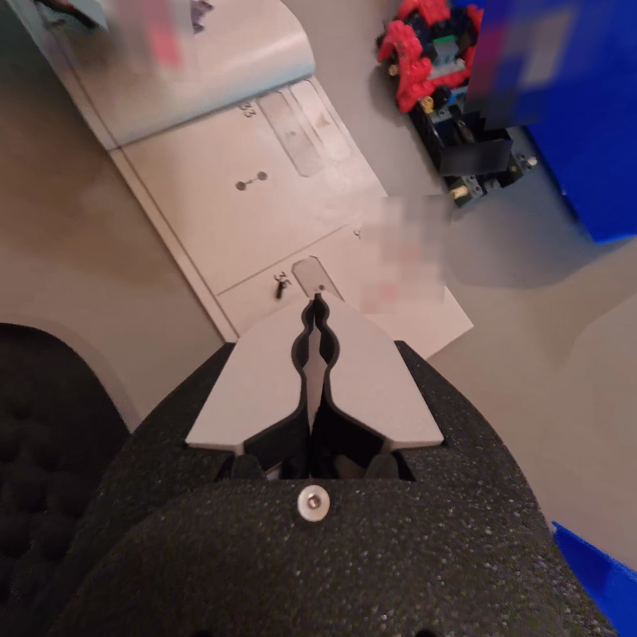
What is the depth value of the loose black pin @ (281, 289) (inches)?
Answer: 5.9 in
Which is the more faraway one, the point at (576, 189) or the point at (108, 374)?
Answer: The point at (576, 189)
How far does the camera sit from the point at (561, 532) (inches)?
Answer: 5.1 in
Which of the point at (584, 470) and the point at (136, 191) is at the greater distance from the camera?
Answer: The point at (584, 470)
